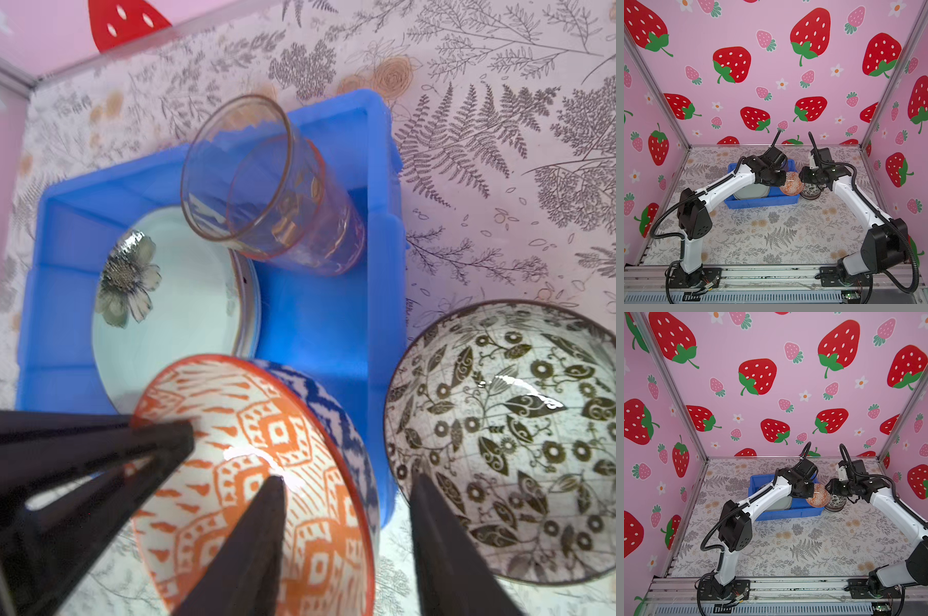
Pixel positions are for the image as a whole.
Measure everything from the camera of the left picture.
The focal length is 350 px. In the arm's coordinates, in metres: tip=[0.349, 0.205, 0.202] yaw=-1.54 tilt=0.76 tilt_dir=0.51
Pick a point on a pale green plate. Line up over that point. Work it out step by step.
Pale green plate: pixel (180, 314)
Going straight down, the gripper lands at: (358, 485)
Offset right in the picture: about -0.244 m
Offset up in the picture: about 0.085 m
Picture right, in the arm's axes = (cos(yaw), sin(yaw)) = (cos(-1.54), sin(-1.54)) = (0.031, -1.000)
Picture up, in the arm's axes = (-sin(yaw), cos(yaw)) = (1.000, 0.031)
Move = offset right * picture right + offset up * picture up = -0.244 * (0.031, -1.000) + 0.085 * (1.000, 0.031) = (0.077, 0.247) m
Goal = tip + move = (0.349, 0.205) + (0.077, 0.247) = (0.426, 0.452) m
Distance to move = sqrt(0.077^2 + 0.247^2) = 0.259 m
Already lined up (within 0.02 m)? 0.259 >= 0.02, so no
